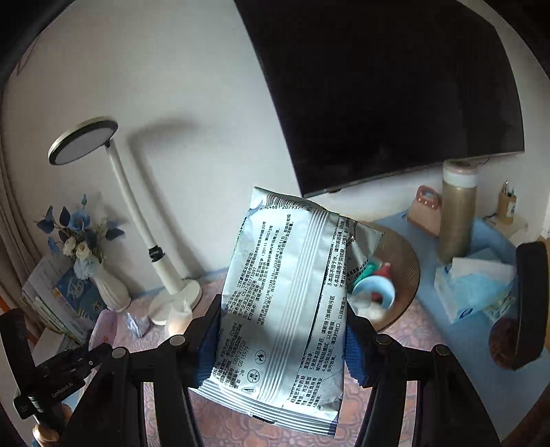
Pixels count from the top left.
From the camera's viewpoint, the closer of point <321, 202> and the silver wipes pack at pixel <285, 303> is the silver wipes pack at pixel <285, 303>.
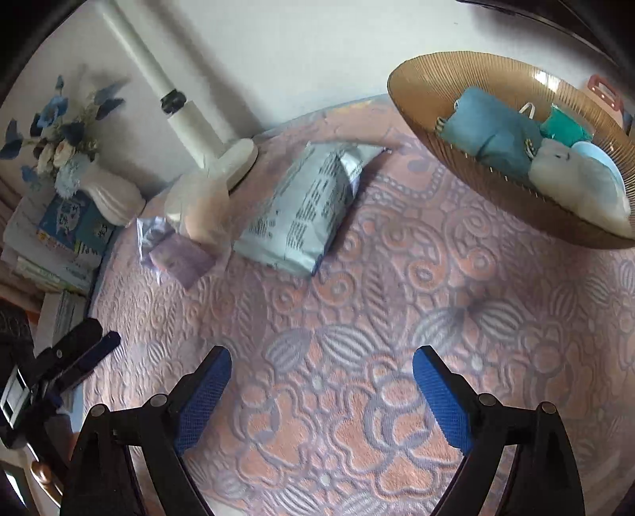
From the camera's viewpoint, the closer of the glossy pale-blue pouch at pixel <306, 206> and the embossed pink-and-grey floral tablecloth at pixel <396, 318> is the embossed pink-and-grey floral tablecloth.
